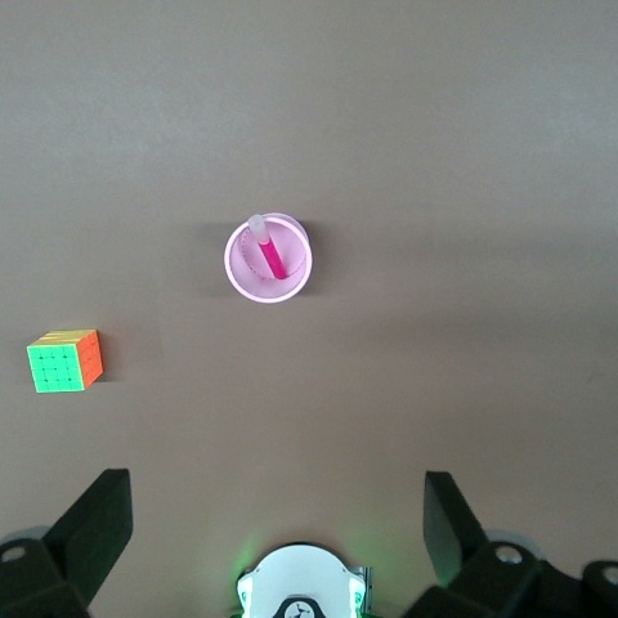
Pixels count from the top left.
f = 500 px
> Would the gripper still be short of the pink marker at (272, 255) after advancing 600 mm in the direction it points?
no
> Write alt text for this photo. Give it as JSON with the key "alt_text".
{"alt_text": "View from a robot gripper of a pink marker in a light pink cup and a colorful puzzle cube on a plain gray-brown surface."}
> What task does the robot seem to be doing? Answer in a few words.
Putting a marker in a cup, or taking it out
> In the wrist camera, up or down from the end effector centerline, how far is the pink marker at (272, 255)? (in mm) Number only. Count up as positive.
93
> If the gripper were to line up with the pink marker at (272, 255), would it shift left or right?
left
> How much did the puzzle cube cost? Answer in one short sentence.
I can't tell the cube's price from the photo.
